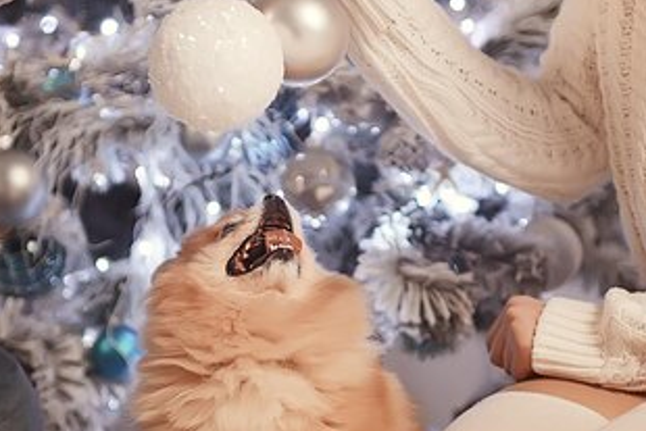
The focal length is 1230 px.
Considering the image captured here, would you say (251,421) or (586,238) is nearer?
(251,421)

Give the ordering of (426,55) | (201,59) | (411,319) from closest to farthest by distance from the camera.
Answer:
(201,59) < (426,55) < (411,319)

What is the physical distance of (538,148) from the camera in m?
1.27

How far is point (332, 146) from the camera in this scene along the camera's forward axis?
1.52 meters

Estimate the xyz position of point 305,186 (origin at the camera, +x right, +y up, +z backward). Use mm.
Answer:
(-21, 33, -1429)

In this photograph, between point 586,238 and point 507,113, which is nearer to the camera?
point 507,113

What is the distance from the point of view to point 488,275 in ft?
5.01

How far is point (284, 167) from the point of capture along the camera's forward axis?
146cm

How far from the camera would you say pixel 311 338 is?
103 centimetres

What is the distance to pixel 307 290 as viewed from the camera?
1068 mm

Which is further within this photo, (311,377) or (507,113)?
(507,113)

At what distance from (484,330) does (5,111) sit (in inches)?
26.3

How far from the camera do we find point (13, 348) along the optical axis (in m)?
1.49

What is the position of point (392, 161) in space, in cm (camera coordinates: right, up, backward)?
(8, 7, -150)

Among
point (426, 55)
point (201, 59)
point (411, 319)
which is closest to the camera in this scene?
point (201, 59)

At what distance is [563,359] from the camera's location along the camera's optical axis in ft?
3.61

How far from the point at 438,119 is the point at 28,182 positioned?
482 mm

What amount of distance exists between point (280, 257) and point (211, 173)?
0.49m

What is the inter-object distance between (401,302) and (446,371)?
247 millimetres

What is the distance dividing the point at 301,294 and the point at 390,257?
43 cm

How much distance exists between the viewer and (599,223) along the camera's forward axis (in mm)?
1568

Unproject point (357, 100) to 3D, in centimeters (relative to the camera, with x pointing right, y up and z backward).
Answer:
(4, 14, -151)

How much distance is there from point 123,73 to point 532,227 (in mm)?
528
